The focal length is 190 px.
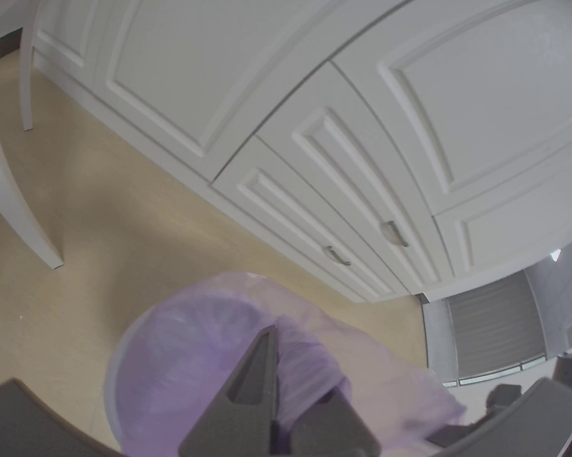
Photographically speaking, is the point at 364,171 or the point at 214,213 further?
the point at 214,213

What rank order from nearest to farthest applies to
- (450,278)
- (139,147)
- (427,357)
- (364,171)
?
(364,171) < (139,147) < (450,278) < (427,357)

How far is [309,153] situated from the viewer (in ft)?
1.152

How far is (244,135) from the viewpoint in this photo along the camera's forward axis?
34.4 cm

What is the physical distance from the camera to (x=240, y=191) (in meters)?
0.453

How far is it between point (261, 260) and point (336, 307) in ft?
1.301

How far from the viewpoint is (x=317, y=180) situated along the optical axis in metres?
0.392

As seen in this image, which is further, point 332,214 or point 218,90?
point 332,214

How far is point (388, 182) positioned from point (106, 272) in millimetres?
586

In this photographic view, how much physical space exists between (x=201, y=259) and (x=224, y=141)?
279 mm

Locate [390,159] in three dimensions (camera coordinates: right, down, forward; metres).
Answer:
(0.195, -0.129, 0.323)

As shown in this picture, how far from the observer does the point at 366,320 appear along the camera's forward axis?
873 mm

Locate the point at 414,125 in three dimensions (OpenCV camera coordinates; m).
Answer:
(0.217, -0.174, 0.267)

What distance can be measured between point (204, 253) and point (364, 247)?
16.88 inches

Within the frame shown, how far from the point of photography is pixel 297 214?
47.8 centimetres

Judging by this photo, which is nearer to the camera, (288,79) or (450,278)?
(288,79)

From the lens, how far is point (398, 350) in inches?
41.04

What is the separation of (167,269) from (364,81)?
50.9 centimetres

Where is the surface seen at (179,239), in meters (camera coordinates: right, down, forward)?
(-0.253, 0.025, 0.422)

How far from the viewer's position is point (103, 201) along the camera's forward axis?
1.038 ft

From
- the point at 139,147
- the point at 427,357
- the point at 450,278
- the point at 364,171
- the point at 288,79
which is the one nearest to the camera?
the point at 288,79

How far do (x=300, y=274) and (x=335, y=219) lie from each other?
284 mm

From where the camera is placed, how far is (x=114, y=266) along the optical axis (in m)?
0.296
